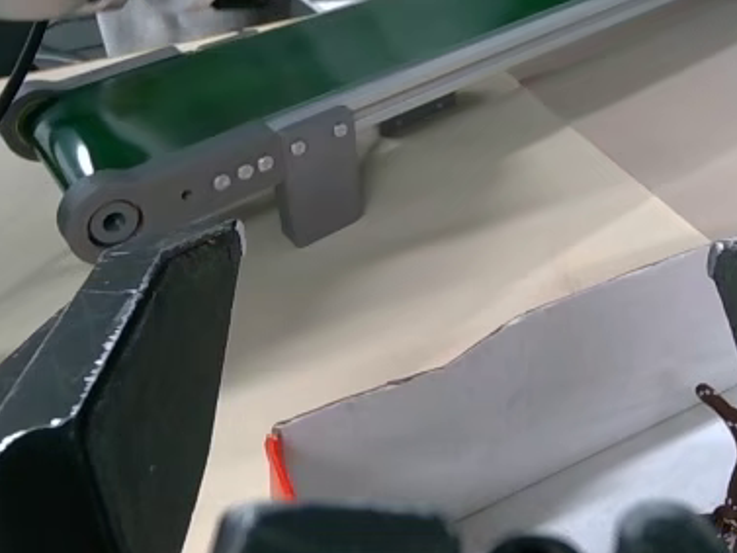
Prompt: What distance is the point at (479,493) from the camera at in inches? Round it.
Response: 10

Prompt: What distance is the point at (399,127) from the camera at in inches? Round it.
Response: 18

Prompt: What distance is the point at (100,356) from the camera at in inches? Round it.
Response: 3

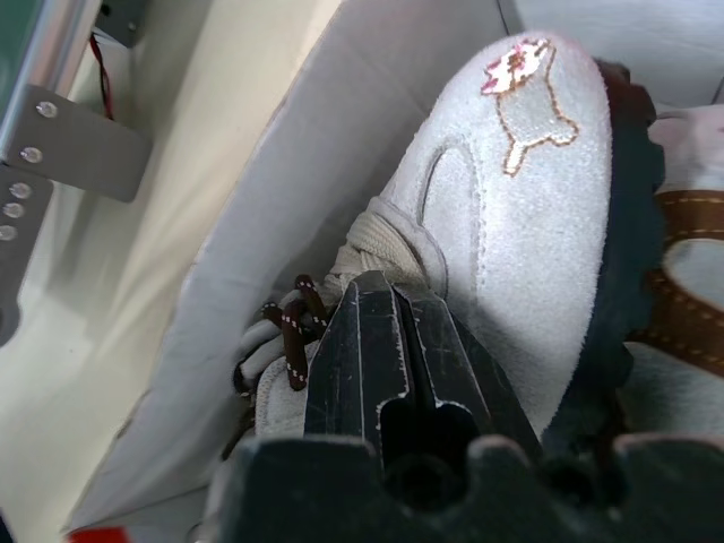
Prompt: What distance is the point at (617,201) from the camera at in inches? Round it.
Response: 3

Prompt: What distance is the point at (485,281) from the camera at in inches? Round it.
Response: 4

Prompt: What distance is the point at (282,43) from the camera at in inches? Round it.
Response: 9

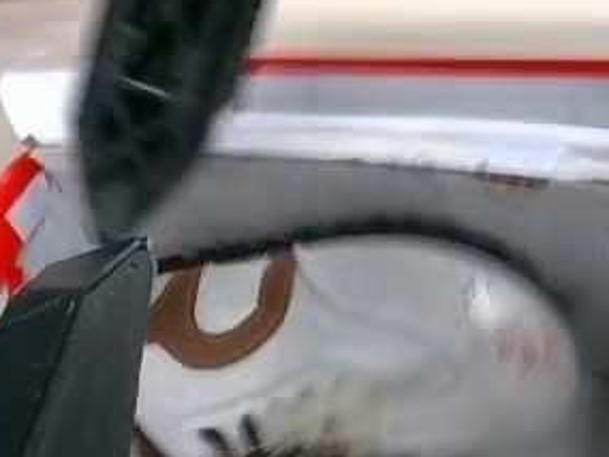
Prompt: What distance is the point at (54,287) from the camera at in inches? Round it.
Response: 3

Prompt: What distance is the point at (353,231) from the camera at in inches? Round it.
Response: 9

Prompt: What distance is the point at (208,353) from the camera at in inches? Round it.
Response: 9

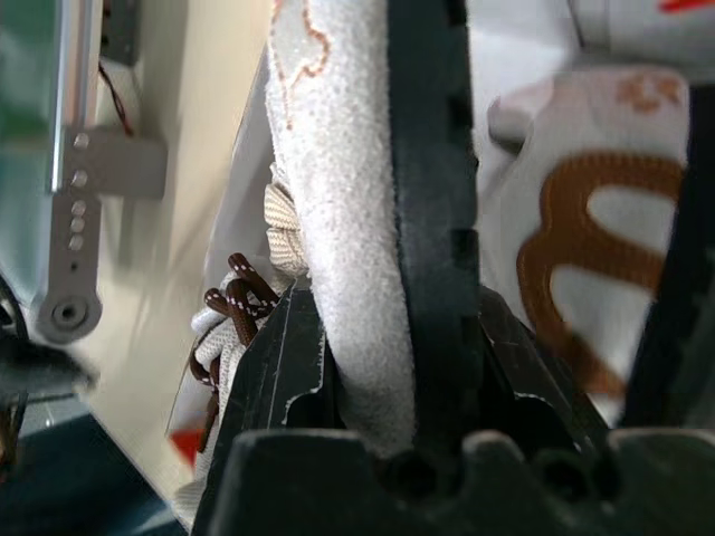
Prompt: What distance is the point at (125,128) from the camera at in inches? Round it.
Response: 12

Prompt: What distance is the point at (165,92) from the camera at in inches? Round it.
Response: 11

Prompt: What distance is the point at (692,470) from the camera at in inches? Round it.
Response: 2

